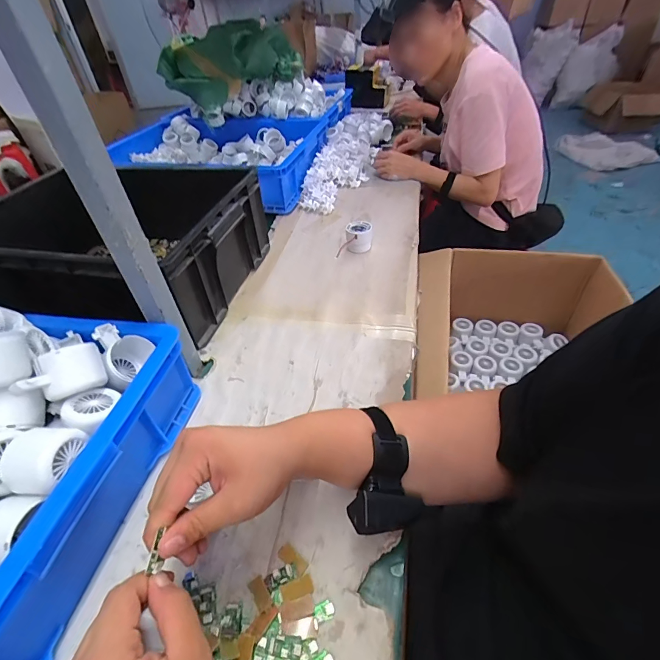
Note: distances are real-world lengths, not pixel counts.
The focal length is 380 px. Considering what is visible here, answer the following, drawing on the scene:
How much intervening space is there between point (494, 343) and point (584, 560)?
32.88 inches

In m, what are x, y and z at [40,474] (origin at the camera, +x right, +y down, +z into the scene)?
(-0.250, 0.125, 0.325)

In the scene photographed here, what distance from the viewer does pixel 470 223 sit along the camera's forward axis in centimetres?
117.0

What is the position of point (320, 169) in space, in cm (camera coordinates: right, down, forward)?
(-2.8, -47.3, 110.7)

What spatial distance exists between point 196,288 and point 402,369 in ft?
1.13

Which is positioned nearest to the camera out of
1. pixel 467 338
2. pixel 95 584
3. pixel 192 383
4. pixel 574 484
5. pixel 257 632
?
pixel 574 484

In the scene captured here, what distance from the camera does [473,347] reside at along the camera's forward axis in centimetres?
102.8

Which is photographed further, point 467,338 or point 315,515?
point 467,338

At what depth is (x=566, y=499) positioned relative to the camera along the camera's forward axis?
0.885 feet

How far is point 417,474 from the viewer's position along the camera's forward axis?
37.0 centimetres

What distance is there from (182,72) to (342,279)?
1.00 metres

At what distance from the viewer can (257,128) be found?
4.176 ft

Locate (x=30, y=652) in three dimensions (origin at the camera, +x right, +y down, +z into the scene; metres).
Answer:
(-0.250, 0.269, 0.313)

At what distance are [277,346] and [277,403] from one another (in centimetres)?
11.3

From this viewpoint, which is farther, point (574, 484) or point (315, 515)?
point (315, 515)

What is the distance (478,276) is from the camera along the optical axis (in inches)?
38.44

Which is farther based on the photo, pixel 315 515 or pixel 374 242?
pixel 374 242

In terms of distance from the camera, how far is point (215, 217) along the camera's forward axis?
1.997 ft

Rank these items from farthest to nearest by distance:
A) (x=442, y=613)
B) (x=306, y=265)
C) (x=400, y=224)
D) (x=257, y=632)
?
(x=400, y=224) > (x=306, y=265) > (x=442, y=613) > (x=257, y=632)

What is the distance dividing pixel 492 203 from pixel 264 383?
0.87 m

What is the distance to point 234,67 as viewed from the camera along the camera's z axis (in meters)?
1.19

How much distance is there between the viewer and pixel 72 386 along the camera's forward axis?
38.9 centimetres

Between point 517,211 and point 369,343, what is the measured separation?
2.694ft
